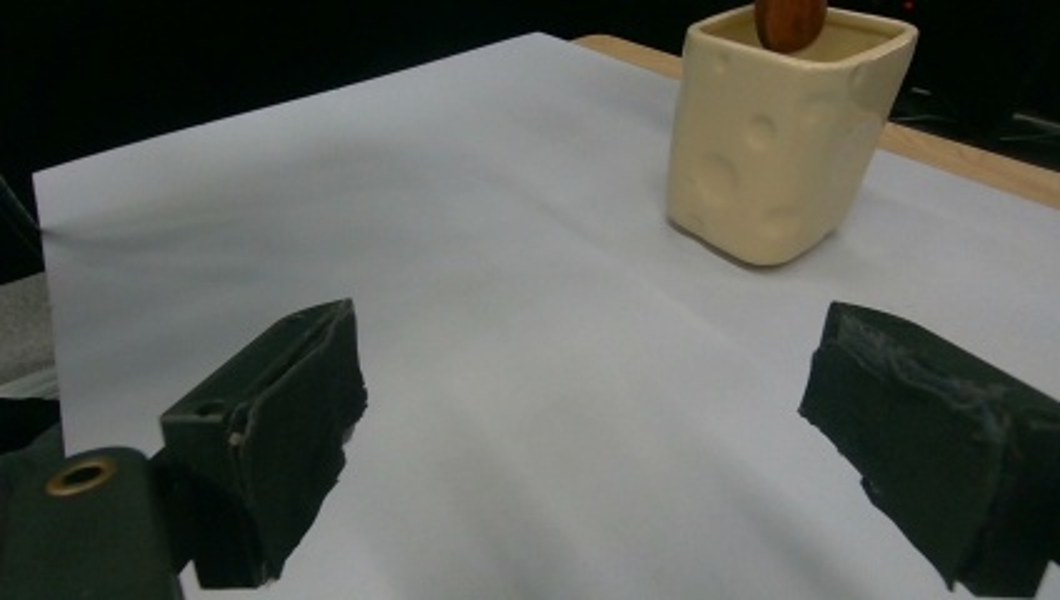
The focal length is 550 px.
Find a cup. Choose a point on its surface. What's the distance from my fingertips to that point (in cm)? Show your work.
Where the fingertips would meet: pixel (572, 331), depth ~ 11.2 cm
Cup: pixel (783, 123), depth ~ 23.6 cm
Ahead = object depth - fingertip depth = 23.6 - 11.2 = 12.4 cm
Right of the fingertips ~ 10.2 cm
Down from the fingertips ~ -8.3 cm
Total distance = sqrt(ahead**2 + right**2 + down**2) = sqrt(12.4**2 + 10.2**2 + (-8.3)**2) = 18.1 cm
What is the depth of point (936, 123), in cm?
155.7
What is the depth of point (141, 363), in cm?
26.6
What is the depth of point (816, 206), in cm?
26.8
